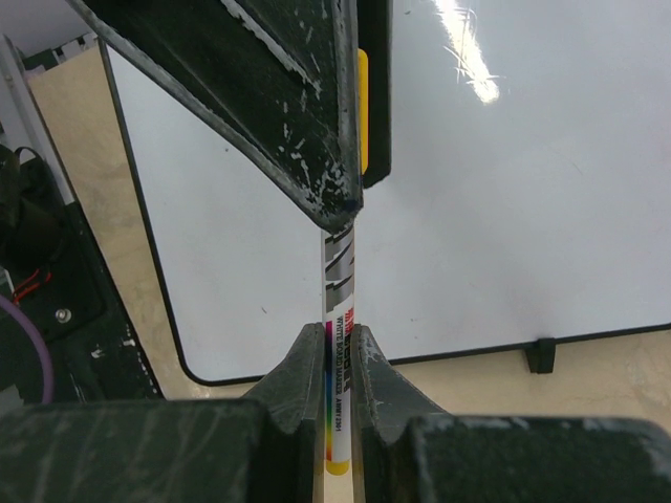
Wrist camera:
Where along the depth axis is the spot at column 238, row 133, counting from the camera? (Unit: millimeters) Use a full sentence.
The distance between the lens and the spot at column 238, row 133 is 110 mm.
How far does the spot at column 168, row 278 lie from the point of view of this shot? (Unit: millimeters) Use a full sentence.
Seen from the camera, the spot at column 168, row 278 lies at a depth of 363 mm.
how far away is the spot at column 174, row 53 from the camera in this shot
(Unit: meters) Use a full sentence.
The distance from the camera to the spot at column 174, row 53 is 0.104 m.
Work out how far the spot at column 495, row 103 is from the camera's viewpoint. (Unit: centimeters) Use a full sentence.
The spot at column 495, row 103 has a depth from the camera of 31.9 cm.
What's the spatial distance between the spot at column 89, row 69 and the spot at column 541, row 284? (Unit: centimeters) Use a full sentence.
The distance of the spot at column 89, row 69 from the spot at column 541, row 284 is about 54.5 cm.
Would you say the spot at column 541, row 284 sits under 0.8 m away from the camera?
yes
